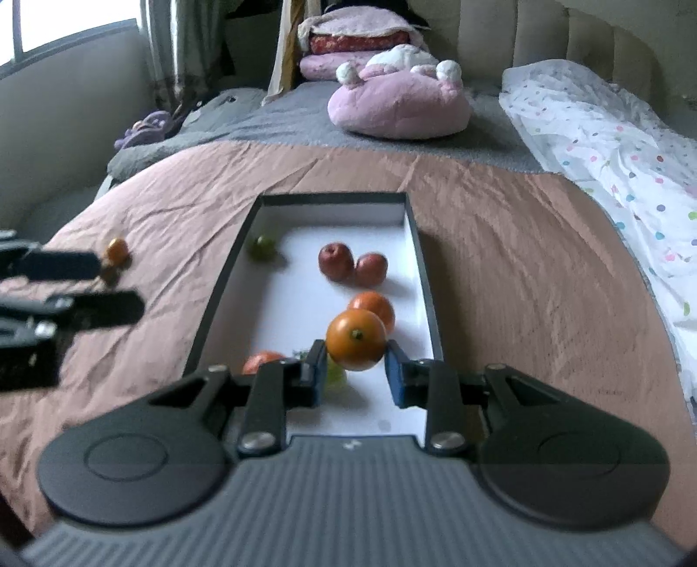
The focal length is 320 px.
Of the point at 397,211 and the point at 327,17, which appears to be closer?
the point at 397,211

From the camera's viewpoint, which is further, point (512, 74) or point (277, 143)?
point (512, 74)

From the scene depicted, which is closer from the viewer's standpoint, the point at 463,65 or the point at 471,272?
the point at 471,272

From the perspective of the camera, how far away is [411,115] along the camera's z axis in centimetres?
56.5

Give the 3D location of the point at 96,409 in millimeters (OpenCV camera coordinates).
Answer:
(-221, 122, 192)

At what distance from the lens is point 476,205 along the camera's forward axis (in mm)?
423

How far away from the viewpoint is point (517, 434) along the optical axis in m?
0.053

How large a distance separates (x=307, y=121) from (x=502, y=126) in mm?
529

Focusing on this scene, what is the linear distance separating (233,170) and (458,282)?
16.08 inches

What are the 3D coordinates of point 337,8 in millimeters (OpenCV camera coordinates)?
(-81, -1254, 1199)

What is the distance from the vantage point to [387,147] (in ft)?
1.970

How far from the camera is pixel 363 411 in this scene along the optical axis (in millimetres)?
220

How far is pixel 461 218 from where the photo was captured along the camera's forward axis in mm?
401

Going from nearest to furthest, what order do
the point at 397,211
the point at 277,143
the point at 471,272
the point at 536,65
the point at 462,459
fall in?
1. the point at 462,459
2. the point at 471,272
3. the point at 397,211
4. the point at 277,143
5. the point at 536,65

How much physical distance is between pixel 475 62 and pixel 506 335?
1750 mm

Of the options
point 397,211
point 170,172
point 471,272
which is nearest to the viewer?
point 471,272

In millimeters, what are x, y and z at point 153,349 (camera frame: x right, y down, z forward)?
(-185, 75, 252)

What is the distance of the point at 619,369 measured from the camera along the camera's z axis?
22.8 centimetres

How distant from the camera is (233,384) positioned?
8.6 cm

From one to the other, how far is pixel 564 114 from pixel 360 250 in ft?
2.672

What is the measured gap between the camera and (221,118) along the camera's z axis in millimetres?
1176

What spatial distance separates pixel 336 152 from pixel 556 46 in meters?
1.716

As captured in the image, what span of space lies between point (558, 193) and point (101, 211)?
2.532 ft
